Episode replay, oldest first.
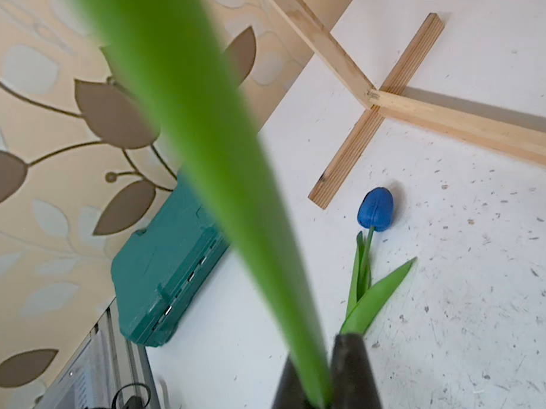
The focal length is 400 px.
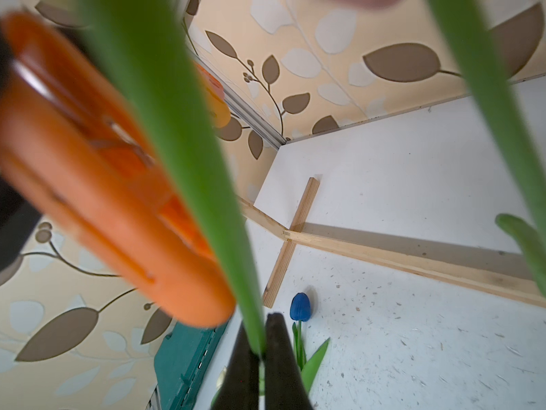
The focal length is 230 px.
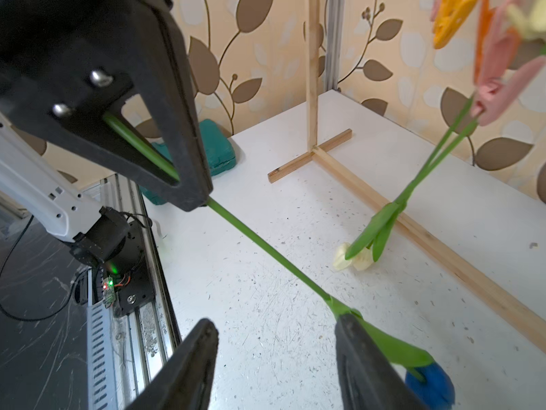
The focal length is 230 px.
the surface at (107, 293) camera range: 43 centimeters
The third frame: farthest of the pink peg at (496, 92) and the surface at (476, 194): The surface at (476, 194)
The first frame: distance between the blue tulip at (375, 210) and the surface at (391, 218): 2 centimeters
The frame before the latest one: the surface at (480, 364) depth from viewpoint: 23 centimeters
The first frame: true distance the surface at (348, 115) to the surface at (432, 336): 29 centimeters
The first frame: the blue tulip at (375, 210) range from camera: 39 centimeters
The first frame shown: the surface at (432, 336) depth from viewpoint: 33 centimeters
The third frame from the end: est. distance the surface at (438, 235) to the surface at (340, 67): 19 centimeters
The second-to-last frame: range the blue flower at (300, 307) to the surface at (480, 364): 21 centimeters
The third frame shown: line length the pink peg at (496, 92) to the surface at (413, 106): 50 centimeters
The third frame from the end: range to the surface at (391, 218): 39 centimeters
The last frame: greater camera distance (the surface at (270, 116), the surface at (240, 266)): The surface at (270, 116)
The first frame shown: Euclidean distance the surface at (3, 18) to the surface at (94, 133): 17 centimeters
